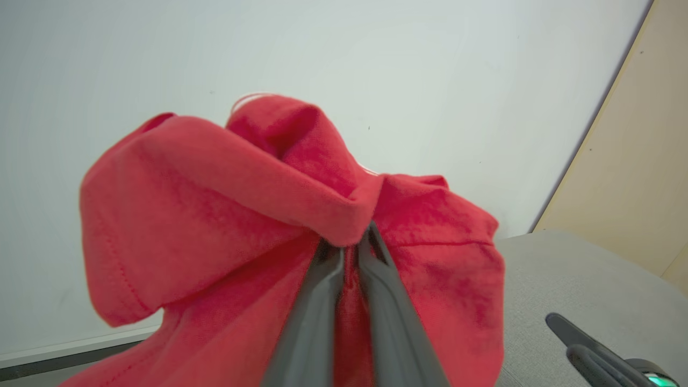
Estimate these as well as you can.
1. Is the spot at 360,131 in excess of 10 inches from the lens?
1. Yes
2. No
1
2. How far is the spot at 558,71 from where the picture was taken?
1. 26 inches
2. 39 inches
2
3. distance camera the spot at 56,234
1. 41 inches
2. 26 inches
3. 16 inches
3
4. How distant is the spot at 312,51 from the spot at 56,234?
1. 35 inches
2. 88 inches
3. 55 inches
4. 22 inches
4
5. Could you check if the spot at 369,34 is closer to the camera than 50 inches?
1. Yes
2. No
1
